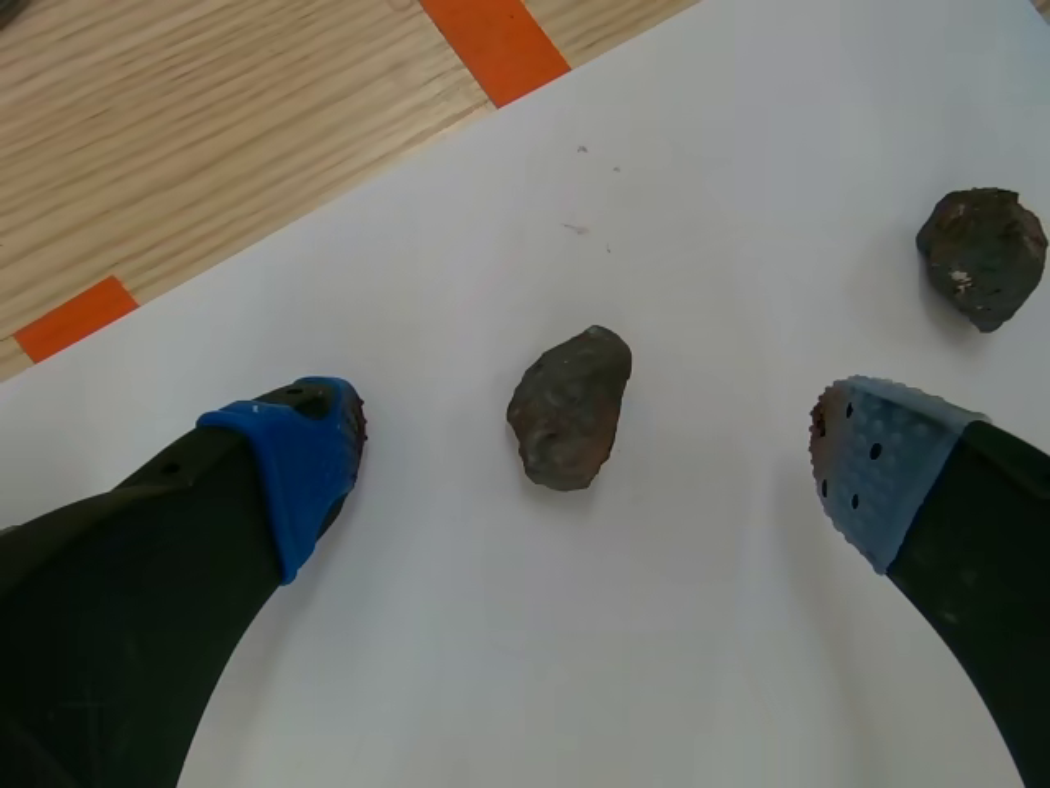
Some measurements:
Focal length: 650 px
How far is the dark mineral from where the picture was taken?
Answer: Close to 10.7 cm.
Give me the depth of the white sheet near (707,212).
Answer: That's 13.8 cm.
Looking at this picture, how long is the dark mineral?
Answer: That's around 2.8 cm.
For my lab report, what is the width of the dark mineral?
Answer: Best guess: 1.8 cm.
